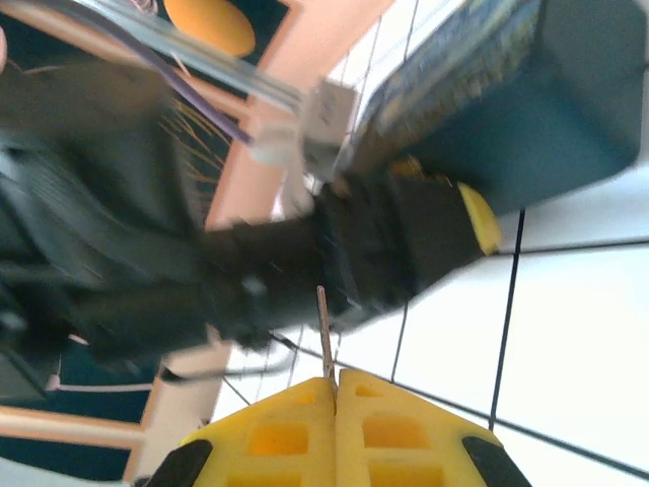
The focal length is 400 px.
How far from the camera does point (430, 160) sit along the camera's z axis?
0.702 ft

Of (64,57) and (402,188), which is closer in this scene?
(402,188)

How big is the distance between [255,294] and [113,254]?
0.058m

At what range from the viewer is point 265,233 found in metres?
0.179

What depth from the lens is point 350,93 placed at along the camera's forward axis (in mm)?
216

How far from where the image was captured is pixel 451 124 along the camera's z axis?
195 mm

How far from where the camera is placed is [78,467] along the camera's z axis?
70.4 cm

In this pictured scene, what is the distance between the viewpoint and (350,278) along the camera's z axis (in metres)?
0.157

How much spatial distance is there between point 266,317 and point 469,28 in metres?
0.191

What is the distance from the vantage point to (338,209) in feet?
0.550

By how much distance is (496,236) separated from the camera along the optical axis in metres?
0.193

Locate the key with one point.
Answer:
(323,330)

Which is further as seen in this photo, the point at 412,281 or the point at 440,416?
the point at 412,281

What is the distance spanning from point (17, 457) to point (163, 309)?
76.7 cm

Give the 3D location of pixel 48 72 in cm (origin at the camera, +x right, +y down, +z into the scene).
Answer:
(-8.5, -5.4, 12.3)

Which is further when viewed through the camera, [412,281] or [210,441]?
[412,281]

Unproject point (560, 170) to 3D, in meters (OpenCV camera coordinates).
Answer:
(0.116, -0.038, 0.196)

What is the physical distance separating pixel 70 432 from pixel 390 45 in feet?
2.689
